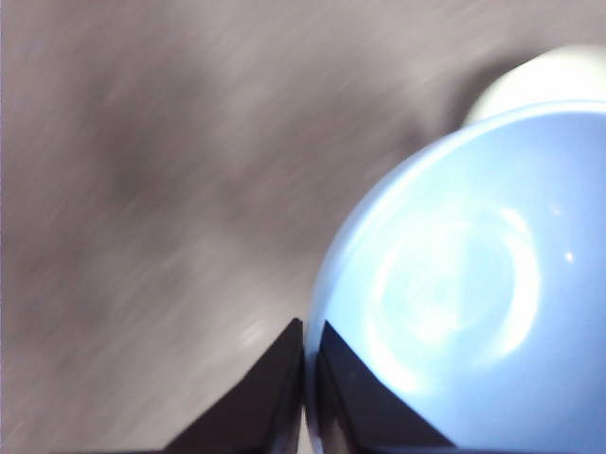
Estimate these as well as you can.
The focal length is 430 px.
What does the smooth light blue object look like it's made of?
Probably plastic
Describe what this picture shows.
A smooth, light blue rounded object, perhaps a cup or bowl, is seen close up beside dark gripper fingers, with a pale rounded object partly behind it and a blurry brownish-grey surface with lighter patches below.
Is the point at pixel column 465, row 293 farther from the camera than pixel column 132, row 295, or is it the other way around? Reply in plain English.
Of the point at pixel column 465, row 293 and pixel column 132, row 295, the one with the larger depth is pixel column 132, row 295.
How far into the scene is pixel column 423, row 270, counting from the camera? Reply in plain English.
From the lens, pixel column 423, row 270 is about 15.2 cm away.
